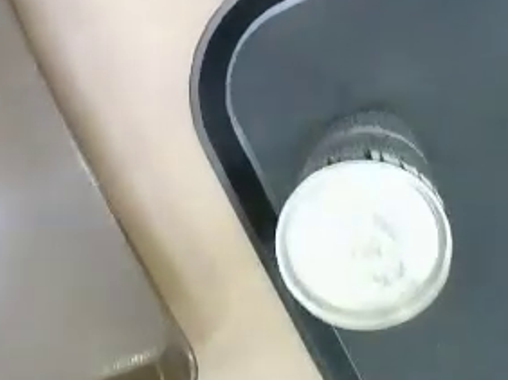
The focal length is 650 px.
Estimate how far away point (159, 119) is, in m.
0.306
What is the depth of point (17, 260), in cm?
33.0
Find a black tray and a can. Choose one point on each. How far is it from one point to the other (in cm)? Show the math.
Black tray: at (463, 15), depth ~ 28.1 cm
Can: at (364, 244), depth ~ 19.2 cm
Offset in the image plane ~ 11.0 cm
Depth offset = 28.1 - 19.2 = 8.9 cm
Straight-line distance = sqrt(offset in the image plane**2 + depth offset**2) = sqrt(11.0**2 + 8.9**2) = 14.1 cm
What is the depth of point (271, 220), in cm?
31.4
